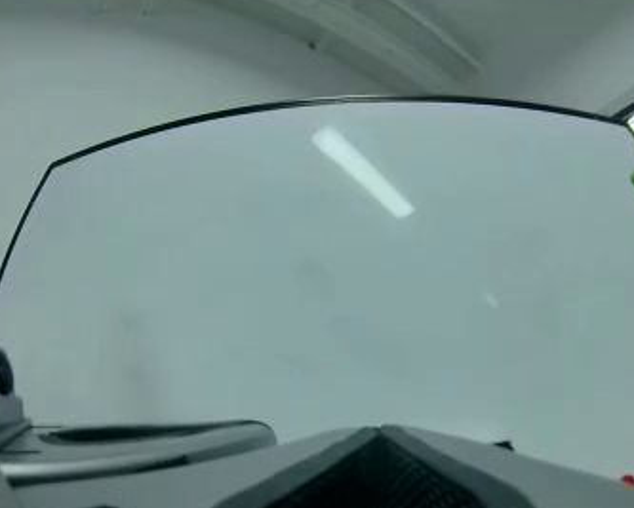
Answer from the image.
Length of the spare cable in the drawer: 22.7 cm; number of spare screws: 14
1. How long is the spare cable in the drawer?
22.7 cm
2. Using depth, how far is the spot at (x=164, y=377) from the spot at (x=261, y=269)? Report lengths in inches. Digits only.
5.7
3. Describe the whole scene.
A large pale board with a thin dark border fills most of the view, and its edges look curved by the camera lens. A bright bar of light reflects off its surface, and a plain light wall and ceiling can be seen above it. Grey and black parts, likely from the gripper, run along the bottom, and there is a small bit of red at the lower right.
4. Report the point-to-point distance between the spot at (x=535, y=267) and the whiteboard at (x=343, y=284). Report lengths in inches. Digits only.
8.1
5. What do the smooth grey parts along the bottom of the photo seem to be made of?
Probably plastic
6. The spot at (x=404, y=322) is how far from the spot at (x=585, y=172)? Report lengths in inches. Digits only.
14.0
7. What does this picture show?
A close view of a large, pale, smooth board with a thin dark edge and a streak of light reflected on it, with grey and black gripper parts along the bottom.
